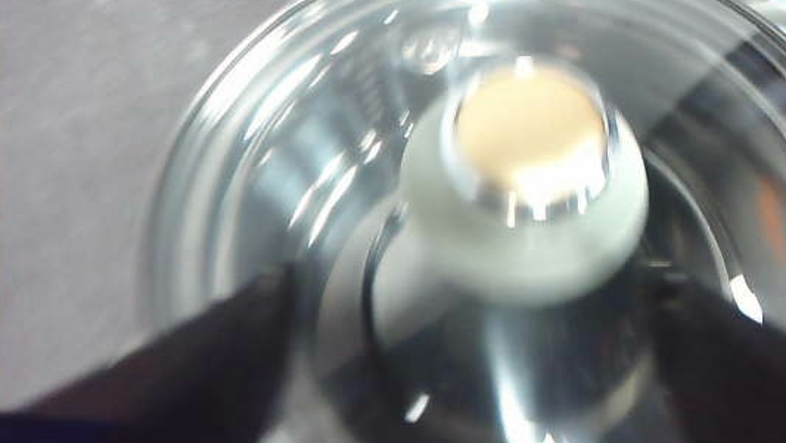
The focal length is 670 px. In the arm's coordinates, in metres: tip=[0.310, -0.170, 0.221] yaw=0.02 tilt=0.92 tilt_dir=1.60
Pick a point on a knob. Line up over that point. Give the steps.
Knob: pixel (522, 185)
Spot straight below the gripper: (476, 370)
Offset right in the picture ≈ 0.013 m
Offset up in the picture ≈ 0.027 m
Picture right, in the arm's axes = (cos(yaw), sin(yaw)) = (cos(0.02), sin(0.02)) = (1.000, 0.020)
Picture up, in the arm's axes = (-sin(yaw), cos(yaw)) = (-0.020, 1.000)
Move = offset right * picture right + offset up * picture up = 0.013 * (1.000, 0.020) + 0.027 * (-0.020, 1.000) = (0.012, 0.027) m
Target = tip + move = (0.310, -0.170) + (0.012, 0.027) = (0.322, -0.143) m
Length of the move = sqrt(0.012^2 + 0.027^2) = 0.030 m
Lined up to begin with (within 0.02 m)? 0.030 >= 0.02, so no
